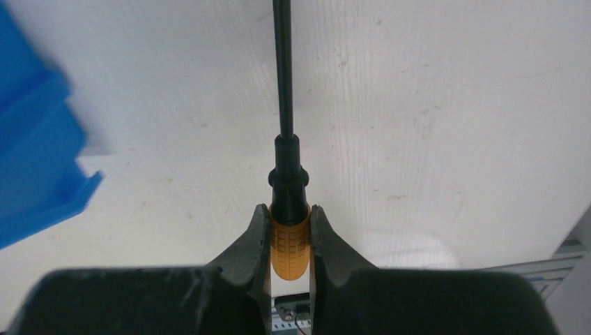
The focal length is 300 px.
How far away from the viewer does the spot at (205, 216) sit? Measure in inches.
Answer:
12.0 inches
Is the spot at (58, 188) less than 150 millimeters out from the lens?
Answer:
Nope
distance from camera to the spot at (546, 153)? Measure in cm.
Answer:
27.2 centimeters
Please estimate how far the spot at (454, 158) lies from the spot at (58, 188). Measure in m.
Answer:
0.304 meters
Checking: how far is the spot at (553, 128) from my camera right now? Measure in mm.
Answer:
254 millimeters
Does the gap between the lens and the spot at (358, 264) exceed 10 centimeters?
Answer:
Nope
